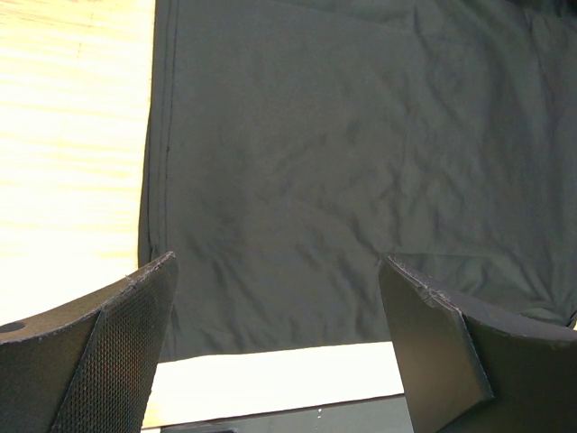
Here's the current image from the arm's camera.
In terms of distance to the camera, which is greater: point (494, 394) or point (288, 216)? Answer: point (288, 216)
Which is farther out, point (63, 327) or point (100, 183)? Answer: point (100, 183)
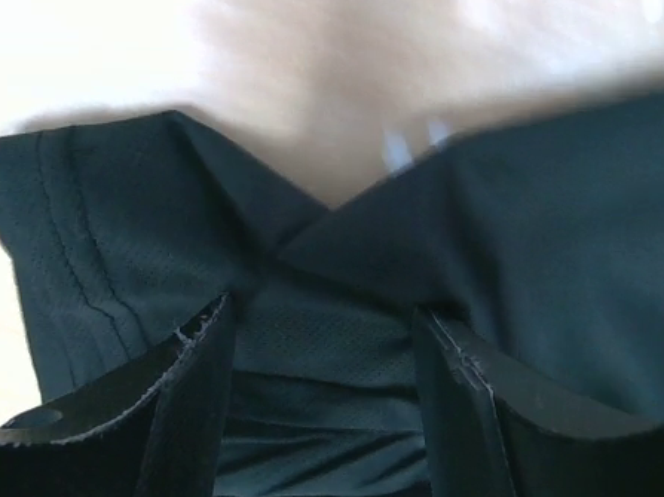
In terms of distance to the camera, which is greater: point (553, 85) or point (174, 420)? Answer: point (553, 85)
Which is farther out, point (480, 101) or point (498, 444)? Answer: point (480, 101)
